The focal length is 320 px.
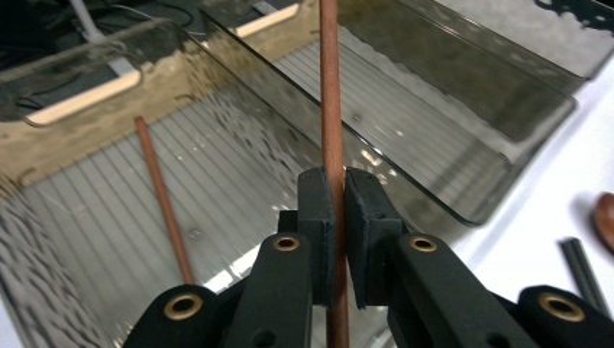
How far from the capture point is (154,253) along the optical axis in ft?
0.704

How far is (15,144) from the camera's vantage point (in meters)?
0.219

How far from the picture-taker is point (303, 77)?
1.075ft

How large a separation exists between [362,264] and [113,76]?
24.6 centimetres

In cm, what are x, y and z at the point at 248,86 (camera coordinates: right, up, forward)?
(-3.9, 5.9, 21.0)

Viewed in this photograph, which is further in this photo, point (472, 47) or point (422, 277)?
point (472, 47)

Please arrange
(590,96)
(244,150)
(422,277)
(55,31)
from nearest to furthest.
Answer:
(422,277) < (244,150) < (590,96) < (55,31)

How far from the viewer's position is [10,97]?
0.659 feet

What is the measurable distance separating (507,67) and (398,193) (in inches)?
6.70

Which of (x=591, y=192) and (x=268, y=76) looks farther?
(x=591, y=192)

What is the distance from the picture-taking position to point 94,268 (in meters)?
0.207

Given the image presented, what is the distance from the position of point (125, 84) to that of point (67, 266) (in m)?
0.139

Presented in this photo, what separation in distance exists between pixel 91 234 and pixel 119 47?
0.135 m

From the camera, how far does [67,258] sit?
20.8 centimetres

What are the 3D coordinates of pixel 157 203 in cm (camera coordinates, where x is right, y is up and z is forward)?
(-11.2, -2.2, 23.4)

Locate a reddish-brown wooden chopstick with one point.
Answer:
(330, 93)

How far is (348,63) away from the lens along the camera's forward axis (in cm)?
34.4

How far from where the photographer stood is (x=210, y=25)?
250mm
